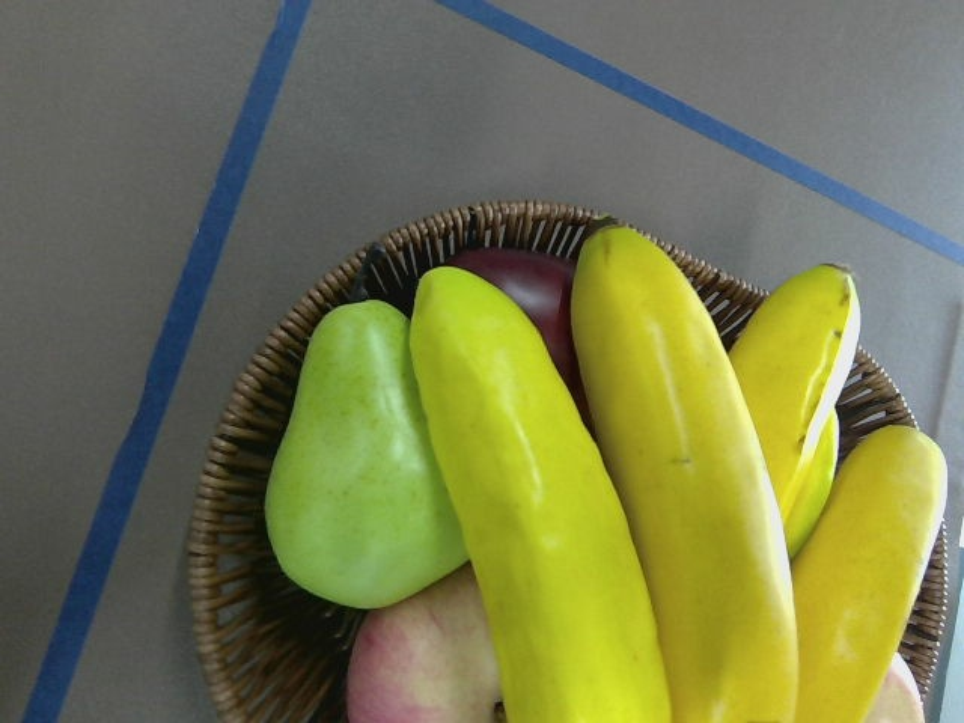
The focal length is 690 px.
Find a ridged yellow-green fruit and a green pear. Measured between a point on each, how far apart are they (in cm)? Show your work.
Ridged yellow-green fruit: pixel (671, 417), depth ~ 18.1 cm
Green pear: pixel (363, 523), depth ~ 19.0 cm
Difference across the image ~ 8.7 cm
Depth difference = 19.0 - 18.1 = 0.9 cm
Distance = sqrt(difference across the image**2 + depth difference**2) = sqrt(8.7**2 + 0.9**2) = 8.7 cm
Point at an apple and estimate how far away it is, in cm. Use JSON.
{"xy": [424, 666], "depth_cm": 19.6}
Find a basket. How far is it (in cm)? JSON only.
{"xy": [273, 640], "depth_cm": 22.7}
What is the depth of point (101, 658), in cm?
23.0
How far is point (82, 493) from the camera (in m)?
0.231
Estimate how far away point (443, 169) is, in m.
0.280
